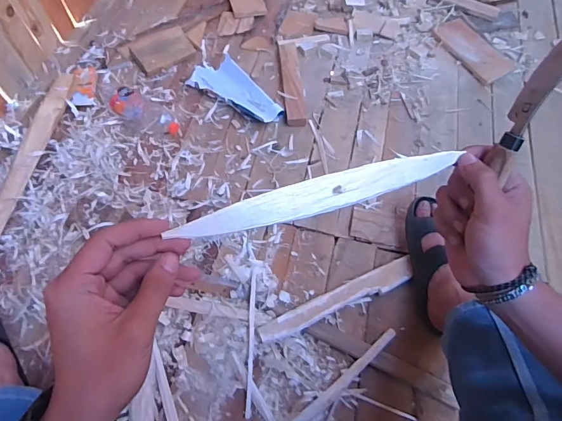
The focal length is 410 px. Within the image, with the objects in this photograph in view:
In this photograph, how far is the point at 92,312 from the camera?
0.816 ft

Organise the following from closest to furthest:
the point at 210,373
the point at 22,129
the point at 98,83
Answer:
the point at 210,373 < the point at 22,129 < the point at 98,83

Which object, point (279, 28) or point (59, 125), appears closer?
point (59, 125)

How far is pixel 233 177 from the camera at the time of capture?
91.9cm

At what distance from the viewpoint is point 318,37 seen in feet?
3.745

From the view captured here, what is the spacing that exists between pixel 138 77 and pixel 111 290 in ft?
2.964

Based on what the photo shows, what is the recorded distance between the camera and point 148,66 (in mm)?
1050

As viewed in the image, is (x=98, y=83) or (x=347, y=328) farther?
(x=98, y=83)

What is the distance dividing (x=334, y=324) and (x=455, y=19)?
0.972 metres

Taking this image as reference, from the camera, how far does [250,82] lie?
1.024 metres

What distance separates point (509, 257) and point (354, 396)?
47.9 centimetres

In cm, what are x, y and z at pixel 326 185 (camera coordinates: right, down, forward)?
(3.6, -1.9, 31.4)

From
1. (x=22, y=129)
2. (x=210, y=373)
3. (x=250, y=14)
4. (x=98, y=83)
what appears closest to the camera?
(x=210, y=373)

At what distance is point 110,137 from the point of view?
3.105 feet

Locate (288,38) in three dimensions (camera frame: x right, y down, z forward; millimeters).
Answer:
(22, -484, 1145)

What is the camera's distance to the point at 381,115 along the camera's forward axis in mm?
1030

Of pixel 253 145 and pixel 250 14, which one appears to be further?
pixel 250 14

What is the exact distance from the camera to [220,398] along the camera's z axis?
688 mm

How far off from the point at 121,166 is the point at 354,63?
66.9 centimetres

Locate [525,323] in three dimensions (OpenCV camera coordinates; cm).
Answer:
(20.4, 9.4, 33.8)

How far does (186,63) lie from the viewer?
108.5 centimetres

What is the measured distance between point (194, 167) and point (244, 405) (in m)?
0.506

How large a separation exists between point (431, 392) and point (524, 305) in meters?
0.453
